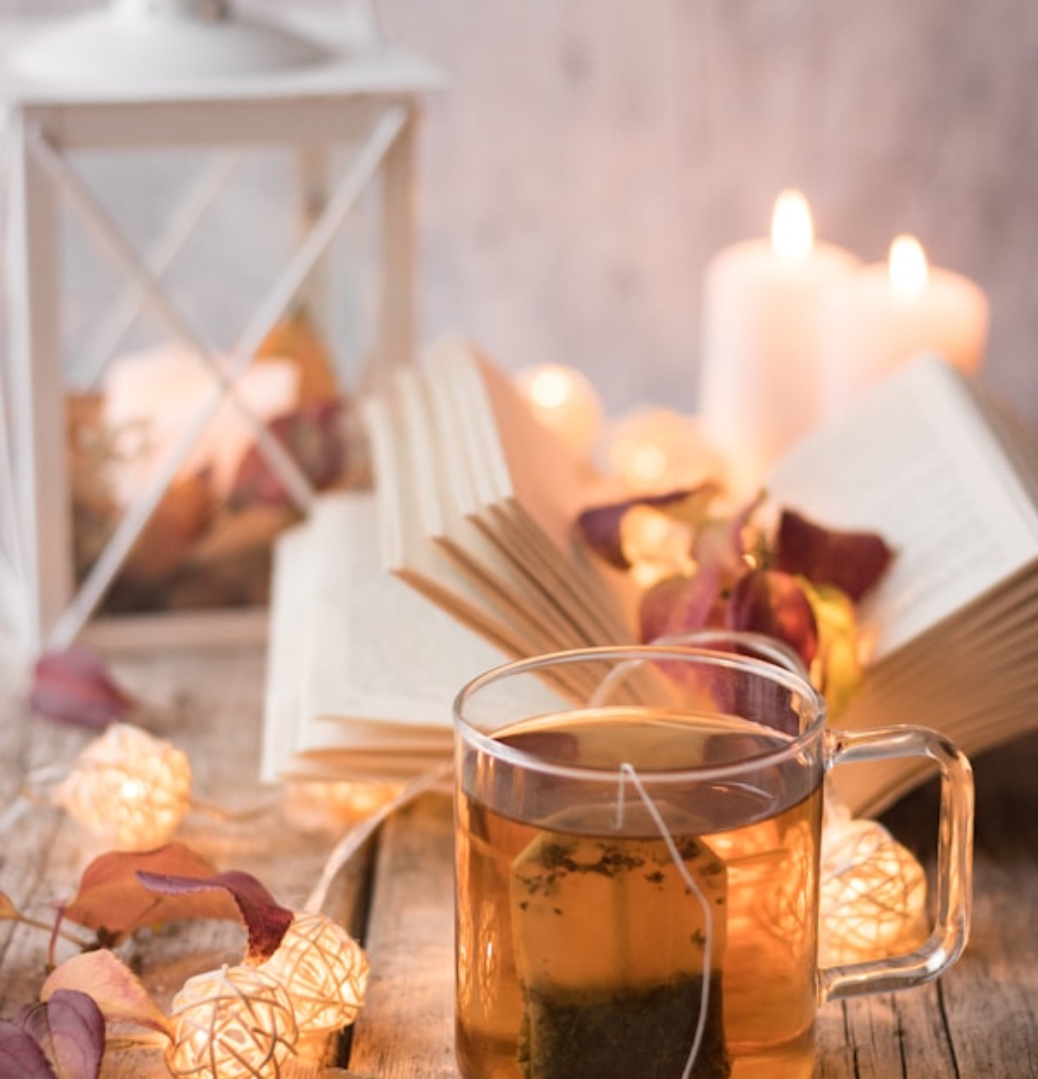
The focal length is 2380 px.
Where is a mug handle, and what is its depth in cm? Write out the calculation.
Position in the image: (947, 861)
Opposite edges: (909, 986), (922, 727)
Size in pixels = sqrt((922 - 909)**2 + (986 - 727)**2) = 259 px
Real size ~ 5.9 cm
Distance = focal length * real size / size in pixels = 2380 * 5.9 / 259 = 54.2 cm
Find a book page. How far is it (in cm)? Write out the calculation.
Position in the image: (357, 654)
Opposite edges: (329, 495), (378, 772)
Size in pixels = sqrt((378 - 329)**2 + (772 - 495)**2) = 281 px
Real size ~ 8.2 cm
Distance = focal length * real size / size in pixels = 2380 * 8.2 / 281 = 69.5 cm
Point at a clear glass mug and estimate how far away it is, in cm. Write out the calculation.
Position in the image: (663, 867)
Opposite edges: (455, 908), (971, 804)
Size in pixels = sqrt((971 - 455)**2 + (908 - 804)**2) = 526 px
Real size ~ 11.2 cm
Distance = focal length * real size / size in pixels = 2380 * 11.2 / 526 = 50.7 cm
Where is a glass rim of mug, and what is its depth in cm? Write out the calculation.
Position in the image: (644, 654)
Opposite edges: (454, 713), (824, 706)
Size in pixels = sqrt((824 - 454)**2 + (713 - 706)**2) = 370 px
Real size ~ 8.0 cm
Distance = focal length * real size / size in pixels = 2380 * 8.0 / 370 = 51.5 cm
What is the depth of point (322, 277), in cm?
82.4
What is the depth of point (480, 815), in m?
0.511
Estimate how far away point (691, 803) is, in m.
0.490
